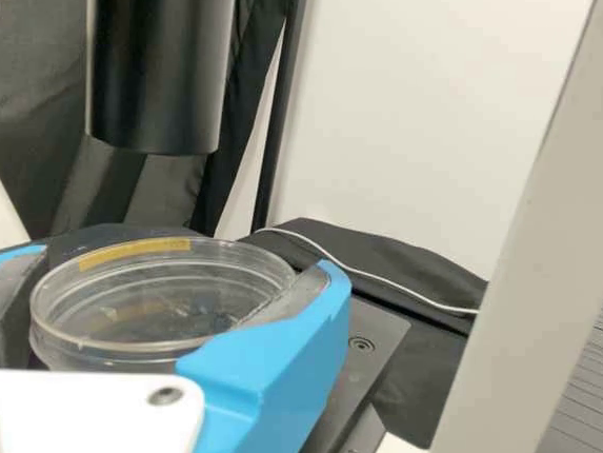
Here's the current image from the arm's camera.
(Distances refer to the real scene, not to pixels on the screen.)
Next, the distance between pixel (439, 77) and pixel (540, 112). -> around 19.6 centimeters
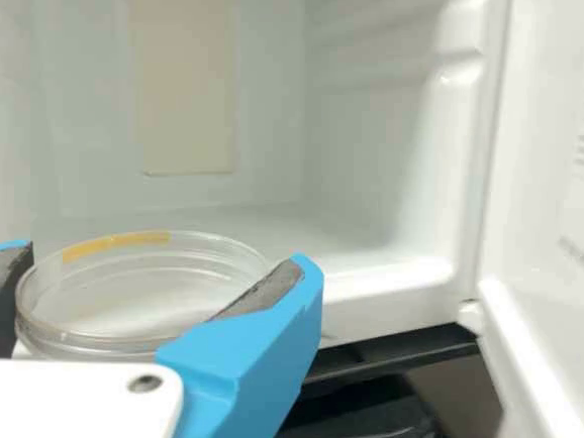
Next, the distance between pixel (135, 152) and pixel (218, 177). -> around 8.6 centimeters
